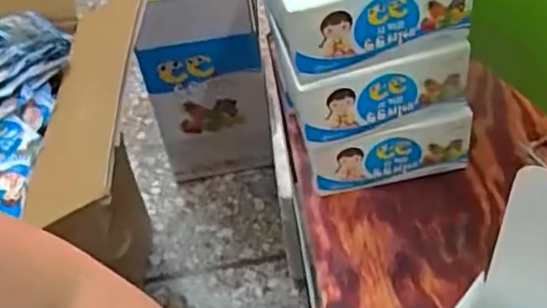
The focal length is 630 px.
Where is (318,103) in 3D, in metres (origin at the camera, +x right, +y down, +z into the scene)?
(0.036, -0.040, 0.489)

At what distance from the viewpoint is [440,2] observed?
0.44 metres

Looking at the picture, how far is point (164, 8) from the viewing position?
1.07 metres

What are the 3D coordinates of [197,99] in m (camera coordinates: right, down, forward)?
(-0.138, -0.105, 1.220)

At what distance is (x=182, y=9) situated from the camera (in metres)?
1.07

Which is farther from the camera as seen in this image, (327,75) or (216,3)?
(216,3)

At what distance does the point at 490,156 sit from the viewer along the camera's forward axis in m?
0.58

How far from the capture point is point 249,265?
1.24 metres

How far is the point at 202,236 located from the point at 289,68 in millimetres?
890

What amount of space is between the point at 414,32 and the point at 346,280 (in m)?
0.21

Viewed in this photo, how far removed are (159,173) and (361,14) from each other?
1.04 metres

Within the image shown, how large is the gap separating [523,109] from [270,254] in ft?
2.42

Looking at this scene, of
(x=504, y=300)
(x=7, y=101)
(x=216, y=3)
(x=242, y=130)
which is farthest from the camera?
(x=242, y=130)

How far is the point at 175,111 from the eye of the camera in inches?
48.53

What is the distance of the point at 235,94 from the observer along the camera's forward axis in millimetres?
1218

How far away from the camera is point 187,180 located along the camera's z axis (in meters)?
1.40

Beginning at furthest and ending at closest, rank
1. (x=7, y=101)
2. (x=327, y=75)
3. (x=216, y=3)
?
(x=216, y=3)
(x=7, y=101)
(x=327, y=75)

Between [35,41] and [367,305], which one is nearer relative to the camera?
[367,305]

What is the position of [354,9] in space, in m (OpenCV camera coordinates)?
(0.056, -0.099, 0.423)

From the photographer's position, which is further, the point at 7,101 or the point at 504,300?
the point at 7,101

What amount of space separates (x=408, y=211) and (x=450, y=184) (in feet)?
0.17

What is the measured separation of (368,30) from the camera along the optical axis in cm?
44.4

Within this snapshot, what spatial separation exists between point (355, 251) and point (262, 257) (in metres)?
0.73
